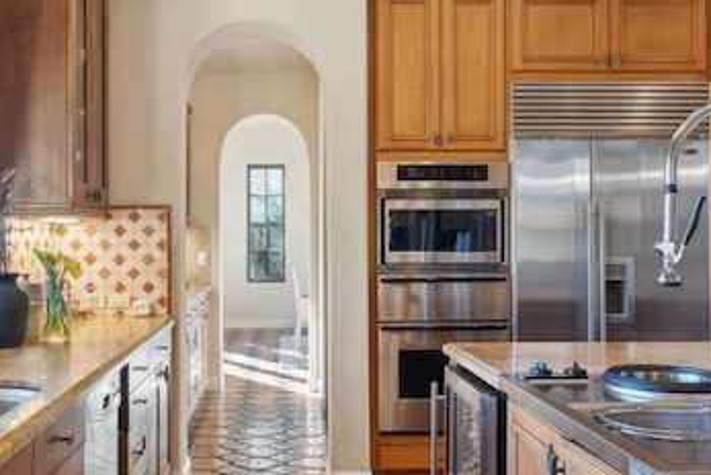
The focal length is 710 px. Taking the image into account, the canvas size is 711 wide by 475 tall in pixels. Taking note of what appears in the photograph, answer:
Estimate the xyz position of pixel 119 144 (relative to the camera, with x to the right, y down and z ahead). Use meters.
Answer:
(-1.21, -0.48, 3.55)

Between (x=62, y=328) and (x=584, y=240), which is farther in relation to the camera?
(x=584, y=240)

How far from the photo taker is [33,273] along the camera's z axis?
10.7ft

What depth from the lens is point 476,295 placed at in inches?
148

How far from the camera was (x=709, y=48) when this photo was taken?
394cm

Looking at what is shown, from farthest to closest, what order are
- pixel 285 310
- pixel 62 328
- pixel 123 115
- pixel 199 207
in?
pixel 285 310 > pixel 199 207 > pixel 123 115 > pixel 62 328

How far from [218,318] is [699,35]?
4154 millimetres

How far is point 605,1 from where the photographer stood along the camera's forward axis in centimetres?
387

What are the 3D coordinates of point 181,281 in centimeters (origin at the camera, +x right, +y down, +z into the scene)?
(-91, 23, 364)

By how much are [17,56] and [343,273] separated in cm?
181

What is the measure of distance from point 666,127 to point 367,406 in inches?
83.6

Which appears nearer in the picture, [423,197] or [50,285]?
[50,285]

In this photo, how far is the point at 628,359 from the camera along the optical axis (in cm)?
225

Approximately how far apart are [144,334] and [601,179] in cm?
242

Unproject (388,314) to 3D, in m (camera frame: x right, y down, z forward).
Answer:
(0.16, 0.40, 3.69)

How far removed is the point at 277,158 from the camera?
11.1 metres

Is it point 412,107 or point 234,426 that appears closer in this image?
point 412,107

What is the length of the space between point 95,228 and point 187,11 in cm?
120

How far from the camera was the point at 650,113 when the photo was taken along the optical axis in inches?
152

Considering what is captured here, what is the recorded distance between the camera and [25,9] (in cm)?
286

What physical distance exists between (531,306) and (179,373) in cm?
185

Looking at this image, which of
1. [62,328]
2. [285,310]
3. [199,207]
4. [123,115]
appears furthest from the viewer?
[285,310]

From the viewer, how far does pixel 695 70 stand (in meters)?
3.93
